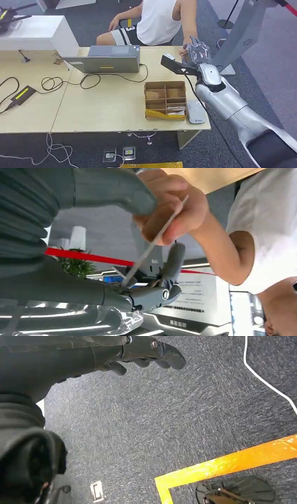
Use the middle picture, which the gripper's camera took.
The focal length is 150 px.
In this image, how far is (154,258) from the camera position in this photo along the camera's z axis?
125.1 centimetres
